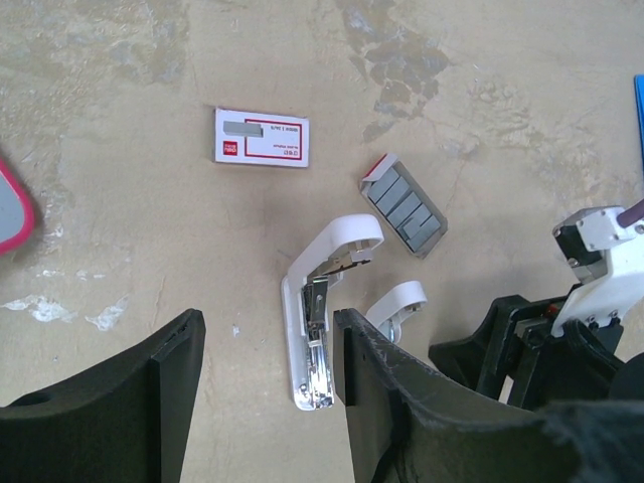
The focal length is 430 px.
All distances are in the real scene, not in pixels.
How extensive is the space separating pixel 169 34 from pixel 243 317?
0.21 m

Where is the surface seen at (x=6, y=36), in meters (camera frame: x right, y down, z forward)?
(-0.197, -0.128, 0.257)

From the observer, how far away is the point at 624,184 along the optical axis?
48.2 cm

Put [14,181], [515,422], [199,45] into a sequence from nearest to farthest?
[515,422]
[14,181]
[199,45]

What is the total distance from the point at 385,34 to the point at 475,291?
23.7 cm

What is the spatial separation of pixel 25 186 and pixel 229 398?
19.8 centimetres

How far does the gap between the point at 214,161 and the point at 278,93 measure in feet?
0.24

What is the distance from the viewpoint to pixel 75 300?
0.889 ft

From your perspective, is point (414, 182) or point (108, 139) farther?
point (414, 182)

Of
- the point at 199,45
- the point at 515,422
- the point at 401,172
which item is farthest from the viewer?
the point at 401,172

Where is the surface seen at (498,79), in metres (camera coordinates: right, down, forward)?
(0.164, -0.151, 0.414)

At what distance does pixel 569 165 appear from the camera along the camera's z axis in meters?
0.45

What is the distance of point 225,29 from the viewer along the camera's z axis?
0.31 meters

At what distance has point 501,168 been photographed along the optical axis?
1.360 ft

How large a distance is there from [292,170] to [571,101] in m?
0.31

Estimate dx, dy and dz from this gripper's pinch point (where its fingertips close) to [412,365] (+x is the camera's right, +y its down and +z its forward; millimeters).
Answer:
(36, 1, -52)

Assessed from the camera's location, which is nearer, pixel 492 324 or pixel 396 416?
pixel 396 416

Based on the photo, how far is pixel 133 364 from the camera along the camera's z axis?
8.9cm

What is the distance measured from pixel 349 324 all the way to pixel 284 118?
0.22 m

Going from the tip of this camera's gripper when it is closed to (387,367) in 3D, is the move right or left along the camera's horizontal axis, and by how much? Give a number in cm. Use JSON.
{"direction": "right", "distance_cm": 3.1}

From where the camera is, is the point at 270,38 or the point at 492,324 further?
the point at 270,38

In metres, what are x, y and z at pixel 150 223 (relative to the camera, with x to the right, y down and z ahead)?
(-0.118, -0.012, 0.290)

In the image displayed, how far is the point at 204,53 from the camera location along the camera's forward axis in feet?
1.00

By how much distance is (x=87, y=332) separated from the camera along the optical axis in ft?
0.90

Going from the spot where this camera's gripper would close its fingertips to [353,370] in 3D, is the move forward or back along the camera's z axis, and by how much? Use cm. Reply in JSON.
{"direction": "back", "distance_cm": 3.2}

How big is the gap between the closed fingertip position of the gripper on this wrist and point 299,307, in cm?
16.1

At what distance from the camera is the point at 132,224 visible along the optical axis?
0.28 m
